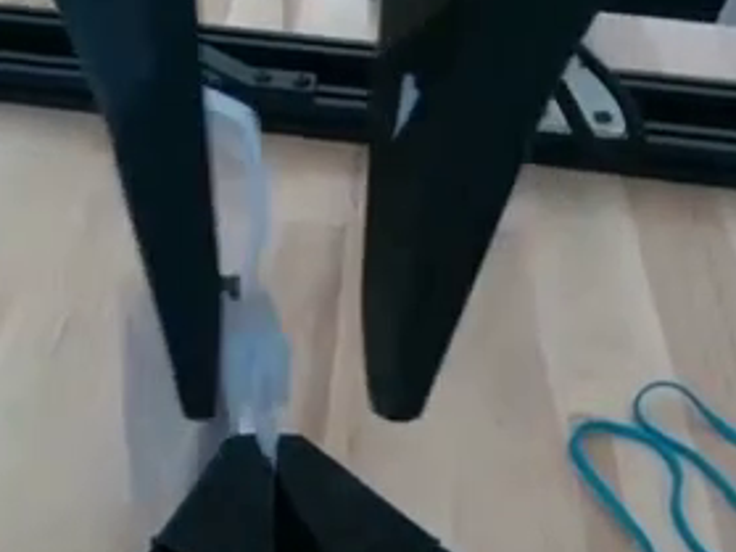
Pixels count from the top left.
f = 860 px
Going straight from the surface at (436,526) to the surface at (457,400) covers 0.06 meters.
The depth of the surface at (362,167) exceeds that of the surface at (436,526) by 0.15 meters.
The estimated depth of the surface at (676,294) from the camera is 0.40 meters.
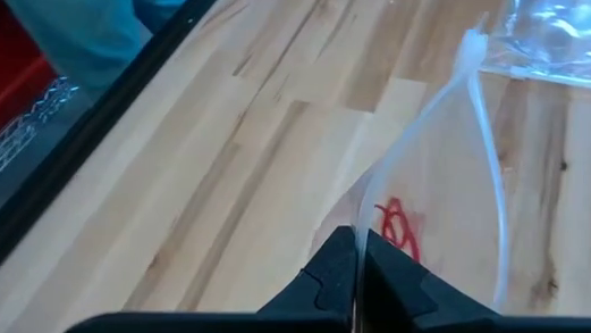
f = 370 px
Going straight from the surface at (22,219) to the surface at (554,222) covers 0.47 meters.
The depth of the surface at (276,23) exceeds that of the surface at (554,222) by 0.21 meters.
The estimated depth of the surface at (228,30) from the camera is 0.49 meters.
